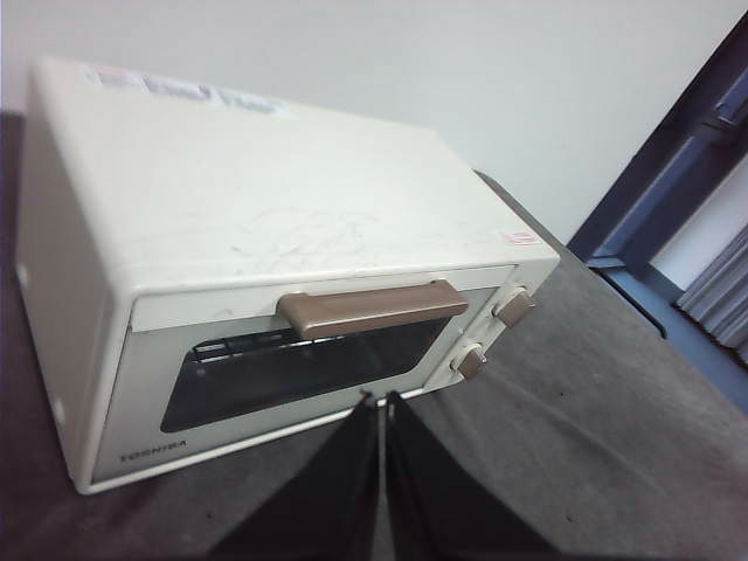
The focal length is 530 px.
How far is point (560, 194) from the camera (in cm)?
150.5
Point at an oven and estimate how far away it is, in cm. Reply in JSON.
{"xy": [270, 198], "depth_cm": 32.6}
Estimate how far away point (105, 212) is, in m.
0.255
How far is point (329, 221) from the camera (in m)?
0.335
